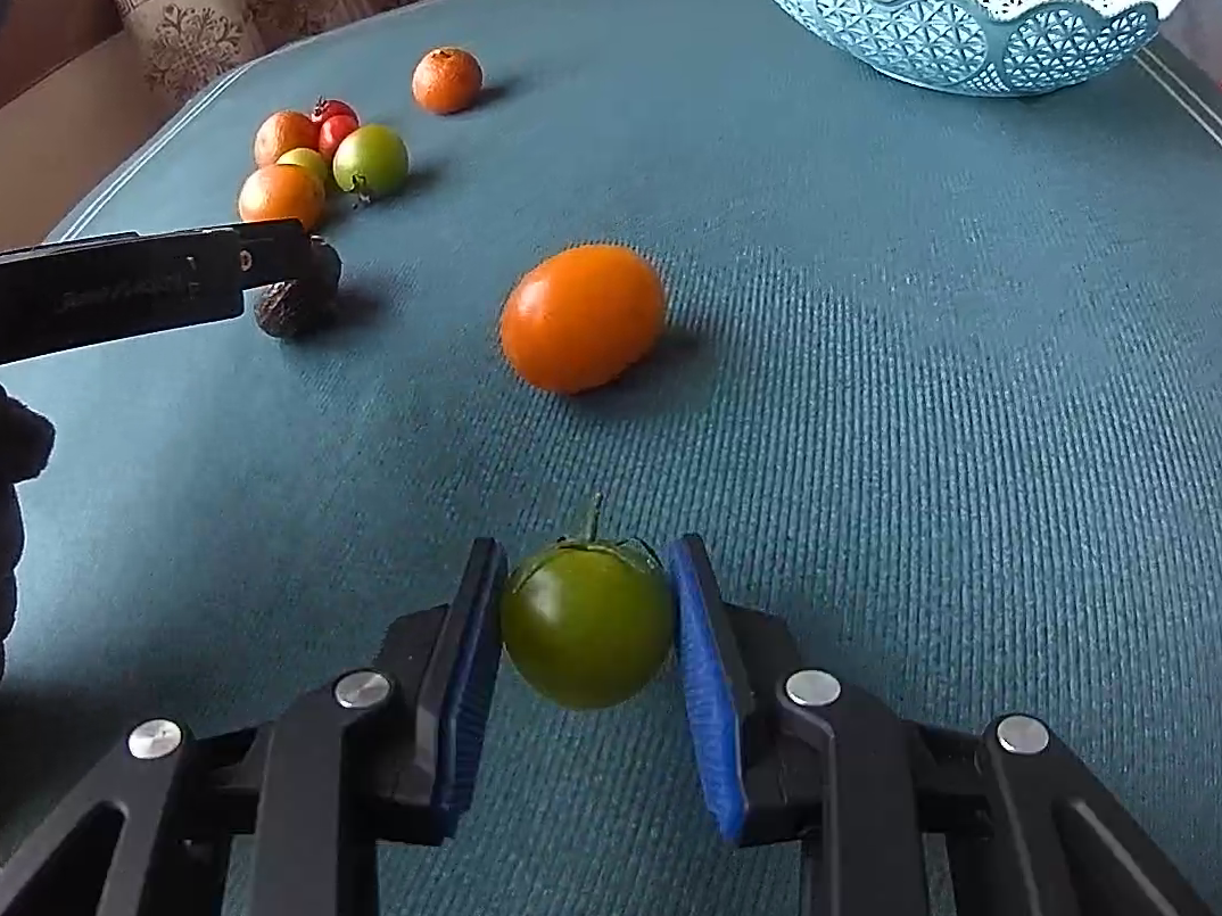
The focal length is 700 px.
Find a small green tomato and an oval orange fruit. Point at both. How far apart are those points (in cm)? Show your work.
Small green tomato: at (587, 629), depth ~ 10.4 cm
Oval orange fruit: at (581, 315), depth ~ 17.1 cm
Offset in the image plane ~ 5.4 cm
Depth offset = 17.1 - 10.4 = 6.7 cm
Total distance = sqrt(offset in the image plane**2 + depth offset**2) = sqrt(5.4**2 + 6.7**2) = 8.6 cm
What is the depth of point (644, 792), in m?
0.114
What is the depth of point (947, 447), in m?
0.148
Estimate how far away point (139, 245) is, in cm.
13.1
